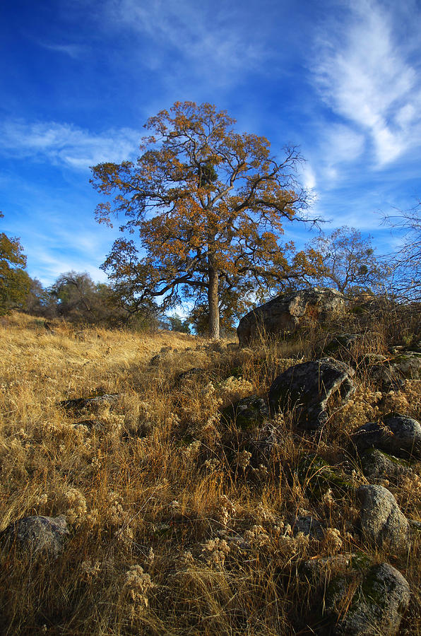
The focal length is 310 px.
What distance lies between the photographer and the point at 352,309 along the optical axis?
6500 mm

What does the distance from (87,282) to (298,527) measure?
114ft

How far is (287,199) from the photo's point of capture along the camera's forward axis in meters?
19.7

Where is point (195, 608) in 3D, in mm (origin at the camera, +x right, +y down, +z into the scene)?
(-94, 1796, 1932)

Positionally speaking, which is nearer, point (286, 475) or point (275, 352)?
point (286, 475)

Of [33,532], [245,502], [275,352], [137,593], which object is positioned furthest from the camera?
[275,352]

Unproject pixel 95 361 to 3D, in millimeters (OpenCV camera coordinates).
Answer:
(-3008, 1131, 8141)

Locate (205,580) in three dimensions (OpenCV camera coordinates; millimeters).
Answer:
(-30, 1717, 2045)

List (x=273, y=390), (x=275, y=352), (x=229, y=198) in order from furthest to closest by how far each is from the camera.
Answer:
(x=229, y=198)
(x=275, y=352)
(x=273, y=390)

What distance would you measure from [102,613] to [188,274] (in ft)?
58.7

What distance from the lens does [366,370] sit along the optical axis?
437cm

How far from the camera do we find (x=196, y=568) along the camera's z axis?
2107mm

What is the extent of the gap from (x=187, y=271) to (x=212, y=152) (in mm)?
8220

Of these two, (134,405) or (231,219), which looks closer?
(134,405)

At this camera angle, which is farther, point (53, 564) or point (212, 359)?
point (212, 359)

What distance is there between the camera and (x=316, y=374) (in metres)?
4.10

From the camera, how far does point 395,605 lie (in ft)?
5.69

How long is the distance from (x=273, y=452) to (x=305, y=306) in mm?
4244

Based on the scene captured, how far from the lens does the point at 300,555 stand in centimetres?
213

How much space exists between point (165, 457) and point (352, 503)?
6.22 ft

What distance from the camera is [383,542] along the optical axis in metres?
2.16

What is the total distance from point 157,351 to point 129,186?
1274 cm

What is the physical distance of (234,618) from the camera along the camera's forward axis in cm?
184
